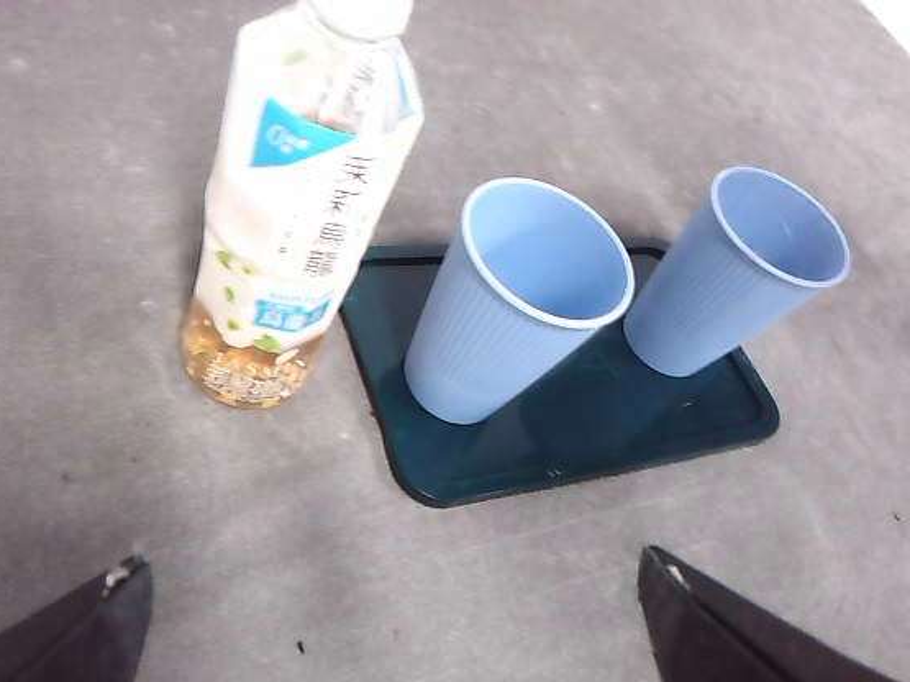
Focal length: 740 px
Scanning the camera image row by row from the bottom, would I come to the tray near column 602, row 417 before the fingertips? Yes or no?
No.

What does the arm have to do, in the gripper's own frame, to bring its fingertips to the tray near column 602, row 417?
Shift 11.6 centimeters right, 9.0 centimeters down and 28.9 centimeters forward.

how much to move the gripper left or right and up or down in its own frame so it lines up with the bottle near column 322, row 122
Go 2.5 centimeters left and 6.9 centimeters up.

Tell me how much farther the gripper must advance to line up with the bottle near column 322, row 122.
Roughly 14.8 centimeters ahead of the tips.

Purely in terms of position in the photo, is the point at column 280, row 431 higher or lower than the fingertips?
In the photo, the point at column 280, row 431 appears higher than the fingertips.

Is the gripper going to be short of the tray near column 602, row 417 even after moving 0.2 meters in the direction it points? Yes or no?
yes

